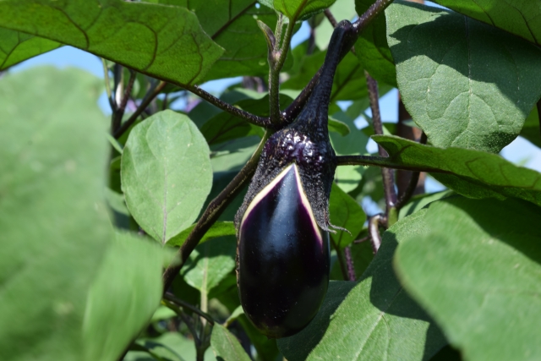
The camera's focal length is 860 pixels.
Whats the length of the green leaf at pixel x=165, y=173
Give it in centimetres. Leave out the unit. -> 9.2
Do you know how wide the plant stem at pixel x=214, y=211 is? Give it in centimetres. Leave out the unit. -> 0.8
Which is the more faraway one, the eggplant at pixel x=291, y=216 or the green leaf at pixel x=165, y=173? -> green leaf
